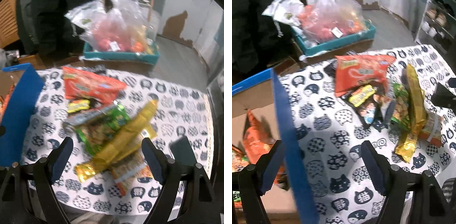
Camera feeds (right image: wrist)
(1) please estimate depth for the cat-print tablecloth at x=323, y=126
No need to be exact. Spell it out.
Solution: twenty-seven centimetres
(2) depth from camera for point x=273, y=130
No need to be exact. Spell it out.
Solution: twenty-seven centimetres
(3) Check whether the distance from the camera to point x=357, y=194 exceeds 36 centimetres. (Y/N)
Solution: N
(4) How do point x=299, y=73 and point x=399, y=31 compare, which is closer to the camera?
Solution: point x=299, y=73
(5) Does point x=307, y=97 sit beyond the 50 centimetres mark from the camera? (Y/N)
Solution: N
(6) Distance, the cat-print tablecloth at x=323, y=126 to point x=357, y=194? No need to be exact. Spell it out.
Solution: sixteen centimetres
